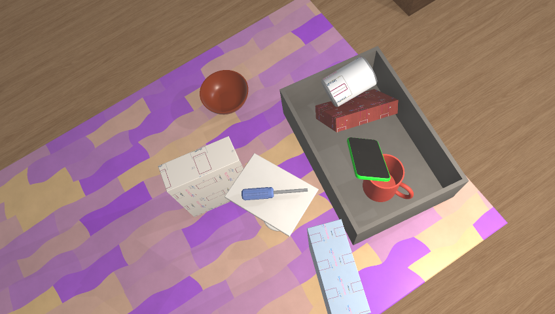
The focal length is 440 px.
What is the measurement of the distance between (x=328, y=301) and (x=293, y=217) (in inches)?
6.72

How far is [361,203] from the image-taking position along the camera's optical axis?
103.5cm

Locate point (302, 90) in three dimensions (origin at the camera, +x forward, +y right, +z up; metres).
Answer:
(1.066, 0.061, 0.161)

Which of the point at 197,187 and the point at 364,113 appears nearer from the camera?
the point at 197,187

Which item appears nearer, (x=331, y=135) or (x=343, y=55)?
(x=331, y=135)

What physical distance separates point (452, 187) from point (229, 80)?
2.021 ft

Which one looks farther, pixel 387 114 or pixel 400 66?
pixel 400 66

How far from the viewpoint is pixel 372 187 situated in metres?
0.967

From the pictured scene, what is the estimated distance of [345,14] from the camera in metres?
2.146

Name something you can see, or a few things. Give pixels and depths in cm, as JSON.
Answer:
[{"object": "mug", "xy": [396, 176], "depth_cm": 102.1}, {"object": "phone", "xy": [368, 159], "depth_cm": 92.9}, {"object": "box", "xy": [357, 110], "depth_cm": 100.6}, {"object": "can", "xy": [349, 81], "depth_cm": 98.4}]

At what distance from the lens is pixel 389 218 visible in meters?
0.899

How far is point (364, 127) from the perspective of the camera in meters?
1.107

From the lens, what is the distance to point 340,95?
0.991 metres

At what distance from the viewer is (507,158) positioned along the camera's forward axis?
5.936 feet

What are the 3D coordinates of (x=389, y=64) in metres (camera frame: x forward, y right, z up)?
(1.033, 0.262, 0.217)

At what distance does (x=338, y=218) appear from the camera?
3.379 feet

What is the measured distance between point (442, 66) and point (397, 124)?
3.447 feet

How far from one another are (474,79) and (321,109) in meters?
1.226
